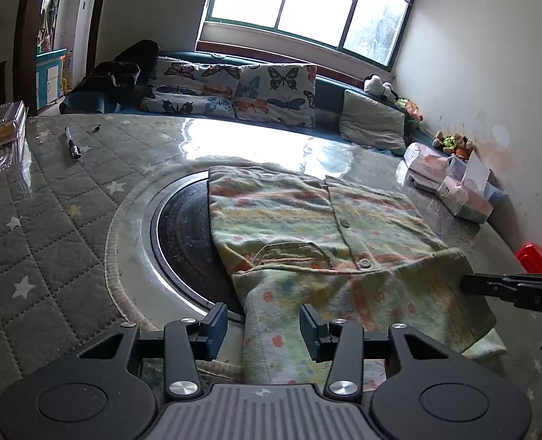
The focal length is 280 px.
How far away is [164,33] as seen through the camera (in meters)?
1.538

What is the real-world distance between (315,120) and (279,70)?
479 mm

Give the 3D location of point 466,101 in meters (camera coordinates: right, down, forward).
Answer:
(1.633, -1.037, 1.708)

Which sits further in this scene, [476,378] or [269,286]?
[269,286]

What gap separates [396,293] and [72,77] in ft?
14.319

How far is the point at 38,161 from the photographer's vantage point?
289 millimetres

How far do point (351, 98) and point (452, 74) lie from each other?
1082 millimetres

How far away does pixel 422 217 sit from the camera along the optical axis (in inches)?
17.05

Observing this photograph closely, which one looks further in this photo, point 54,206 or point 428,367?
point 54,206

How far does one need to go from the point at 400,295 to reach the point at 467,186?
0.436m

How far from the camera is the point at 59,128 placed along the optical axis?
1.253ft

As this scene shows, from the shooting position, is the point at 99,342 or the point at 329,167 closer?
the point at 99,342

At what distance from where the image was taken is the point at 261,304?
19.2 centimetres

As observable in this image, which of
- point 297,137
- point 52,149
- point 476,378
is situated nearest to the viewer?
point 476,378

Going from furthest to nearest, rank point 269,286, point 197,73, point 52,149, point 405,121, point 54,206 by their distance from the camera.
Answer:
point 405,121 → point 197,73 → point 52,149 → point 54,206 → point 269,286

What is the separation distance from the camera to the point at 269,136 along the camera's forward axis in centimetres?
53.2

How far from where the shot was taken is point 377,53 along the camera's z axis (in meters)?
2.523

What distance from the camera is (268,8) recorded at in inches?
83.53

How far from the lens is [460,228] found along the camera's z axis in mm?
458

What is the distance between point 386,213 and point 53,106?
11.667 ft

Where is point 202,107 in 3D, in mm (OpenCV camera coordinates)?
(-412, -695, 1546)

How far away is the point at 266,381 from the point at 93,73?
5.342 feet

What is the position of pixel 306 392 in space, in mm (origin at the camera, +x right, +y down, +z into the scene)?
(9, 40, 54)
